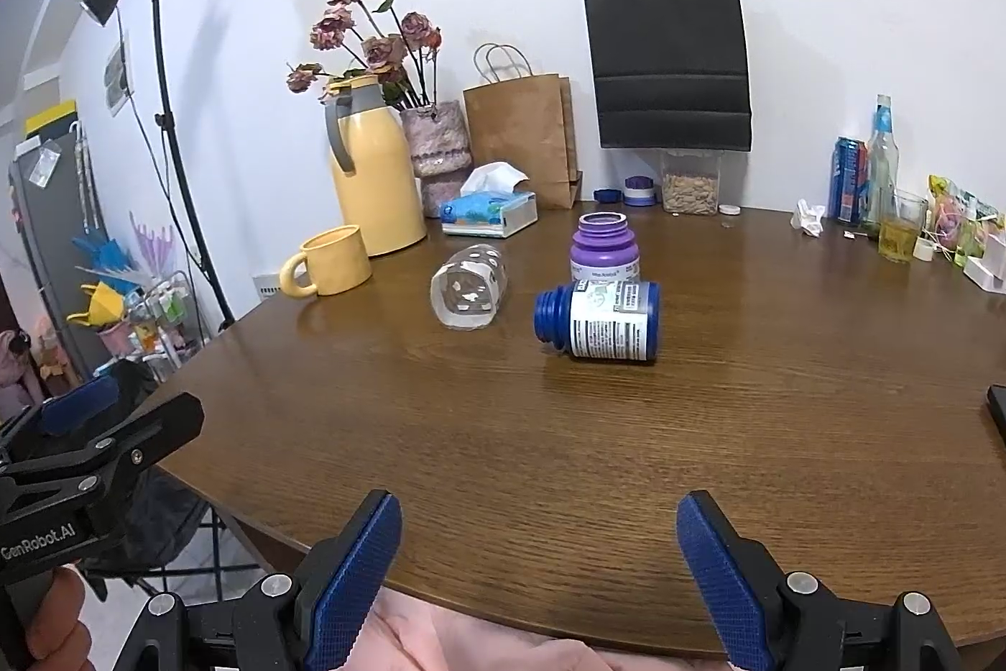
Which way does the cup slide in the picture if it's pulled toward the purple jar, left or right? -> Right
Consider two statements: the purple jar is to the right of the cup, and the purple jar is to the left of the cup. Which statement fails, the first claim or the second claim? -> The second claim
